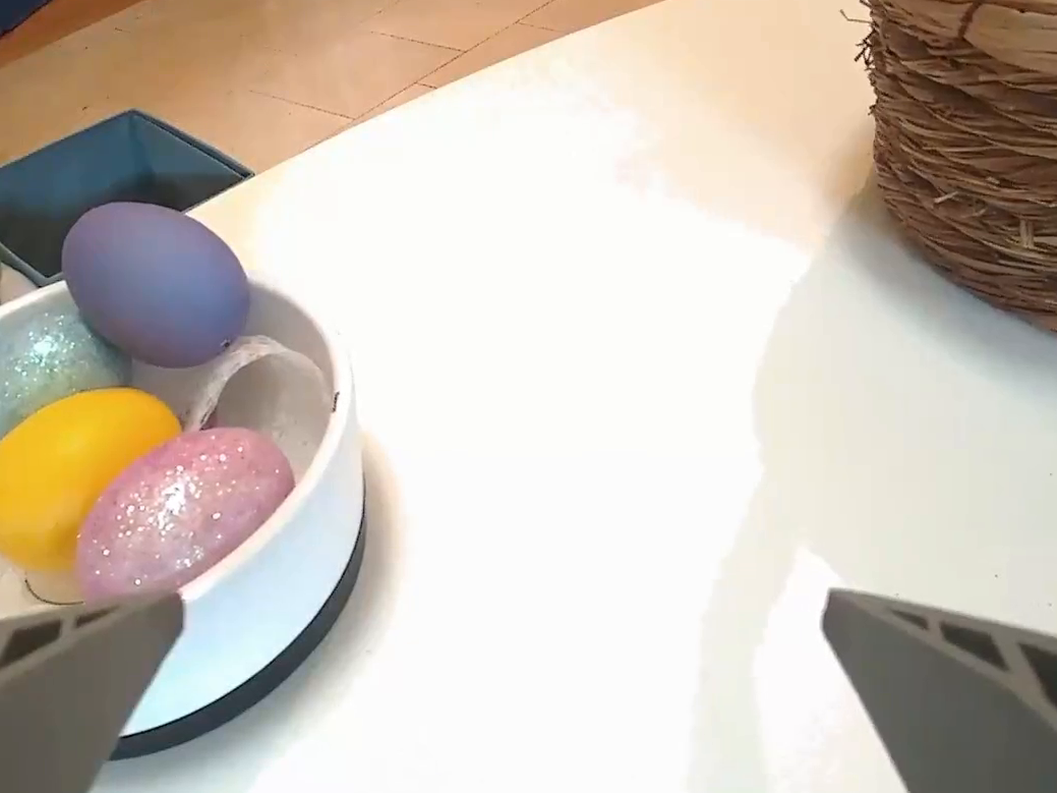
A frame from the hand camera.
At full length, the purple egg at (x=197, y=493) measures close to 53 mm.
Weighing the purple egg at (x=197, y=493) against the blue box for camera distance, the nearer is the purple egg.
